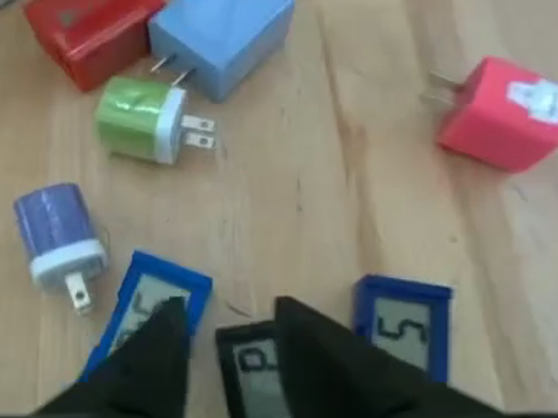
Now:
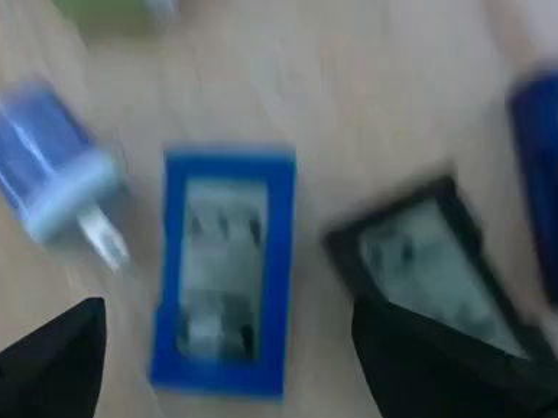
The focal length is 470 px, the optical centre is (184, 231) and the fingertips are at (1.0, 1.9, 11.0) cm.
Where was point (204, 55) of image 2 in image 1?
[182, 196]
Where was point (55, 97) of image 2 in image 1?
[78, 196]
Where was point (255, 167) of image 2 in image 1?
[187, 277]
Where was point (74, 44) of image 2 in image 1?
[102, 161]
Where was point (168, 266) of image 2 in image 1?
[112, 324]
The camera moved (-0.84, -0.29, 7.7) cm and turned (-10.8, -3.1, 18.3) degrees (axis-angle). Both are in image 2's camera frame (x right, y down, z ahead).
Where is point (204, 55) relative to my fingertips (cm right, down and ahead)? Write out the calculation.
In image 1: (182, 196)
Lens distortion: small
Without the rotation = (182, 196) rotated by (10.8, 3.1, -18.3) degrees = (182, 104)
Parallax in y = 104 − 55 = 49 px
Pixels from centre = 104 − 231 = -127 px
Depth = (focal length × move down − pixels from centre × move ahead) ÷ parallax = (470 × (-0.29) − (-127) × 7.7) ÷ 49 = (-136.3 − (-977.9)) ÷ 49 = 841.6 ÷ 49 = 17.2 cm
Right of the camera = (x − centre x) × depth ÷ focal length = (204 − 184) × 17.2 ÷ 470 = 0.7 cm
Down from the camera = (y − centre y) × depth ÷ focal length = (55 − 231) × 17.2 ÷ 470 = -6.4 cm
Offset = (right, down, depth) − fingertips = (0.7, -6.4, 17.2) − (1.0, 1.9, 11.0) = (-0.3, -8.3, 6.2) cm
Is that point where the fingertips would close? no
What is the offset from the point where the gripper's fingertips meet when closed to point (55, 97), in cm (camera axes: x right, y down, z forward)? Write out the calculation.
In image 1: (78, 196)
Lens distortion: small
Without the rotation = (78, 196) rotated by (10.8, 3.1, -18.3) degrees = (82, 139)
Parallax in y = 139 − 97 = 42 px
Pixels from centre = 139 − 231 = -92 px
Depth = (focal length × move down − pixels from centre × move ahead) ÷ parallax = (470 × (-0.29) − (-92) × 7.7) ÷ 42 = (-136.3 − (-708.4)) ÷ 42 = 572.1 ÷ 42 = 13.6 cm
Right of the camera = (x − centre x) × depth ÷ focal length = (55 − 184) × 13.6 ÷ 470 = -3.7 cm
Down from the camera = (y − centre y) × depth ÷ focal length = (97 − 231) × 13.6 ÷ 470 = -3.9 cm
Offset = (right, down, depth) − fingertips = (-3.7, -3.9, 13.6) − (1.0, 1.9, 11.0) = (-4.7, -5.8, 2.6) cm
Is that point where the fingertips would close? no
